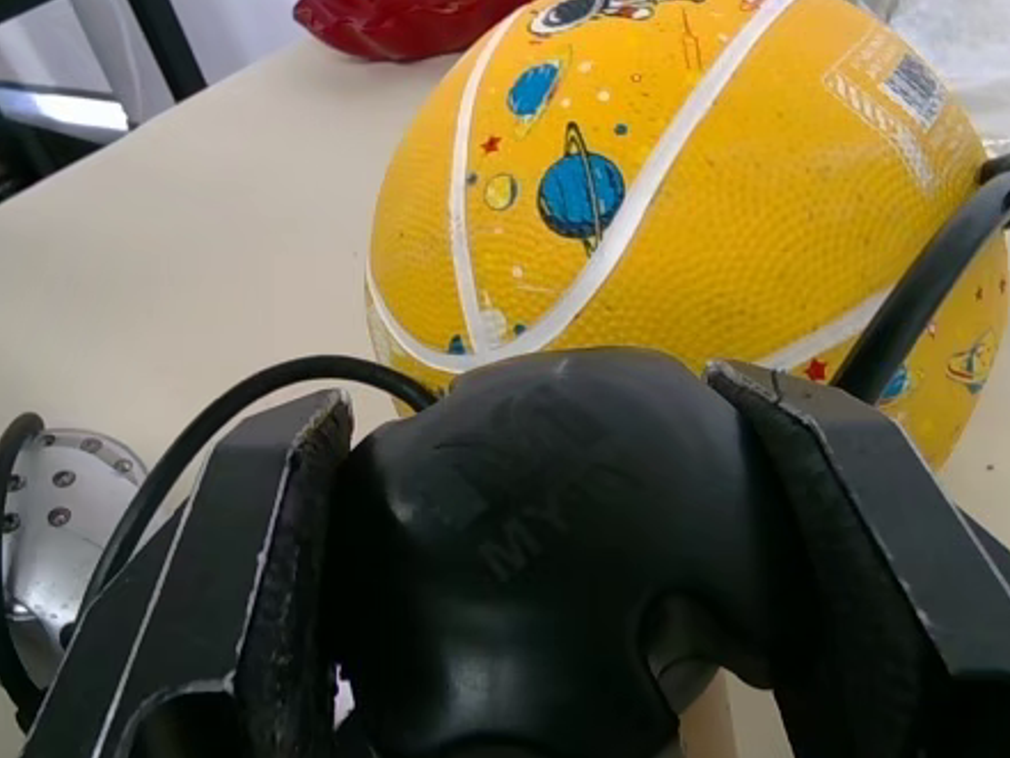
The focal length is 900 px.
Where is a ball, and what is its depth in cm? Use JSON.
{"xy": [692, 161], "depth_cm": 20.2}
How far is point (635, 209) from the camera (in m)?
0.204
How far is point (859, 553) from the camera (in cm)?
6.4
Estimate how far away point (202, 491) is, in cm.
7.2
